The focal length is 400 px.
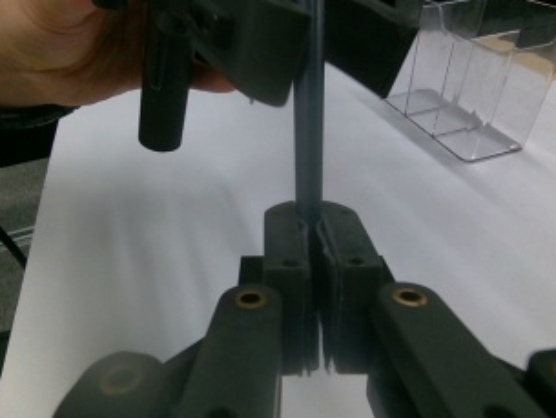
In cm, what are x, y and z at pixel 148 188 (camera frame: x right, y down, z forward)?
(-10.0, -1.5, 30.3)

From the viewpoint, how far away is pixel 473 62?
0.886 feet

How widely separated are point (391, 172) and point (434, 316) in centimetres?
25.1

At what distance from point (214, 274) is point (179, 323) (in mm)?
36

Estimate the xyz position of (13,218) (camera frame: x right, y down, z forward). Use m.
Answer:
(-0.914, 0.032, 1.348)

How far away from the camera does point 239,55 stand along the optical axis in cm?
9.5

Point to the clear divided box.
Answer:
(478, 75)

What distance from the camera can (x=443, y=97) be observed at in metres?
0.307

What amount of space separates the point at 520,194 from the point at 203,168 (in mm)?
234

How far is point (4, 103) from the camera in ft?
0.695

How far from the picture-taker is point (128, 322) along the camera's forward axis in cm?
21.2

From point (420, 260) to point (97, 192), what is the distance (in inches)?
9.35

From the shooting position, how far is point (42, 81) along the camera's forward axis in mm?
198

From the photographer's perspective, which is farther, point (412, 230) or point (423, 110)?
point (423, 110)

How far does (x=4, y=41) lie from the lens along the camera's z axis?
0.582 feet

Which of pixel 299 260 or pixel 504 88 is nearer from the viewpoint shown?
pixel 299 260

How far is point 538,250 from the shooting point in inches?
9.22

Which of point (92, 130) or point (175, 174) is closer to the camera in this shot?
point (175, 174)
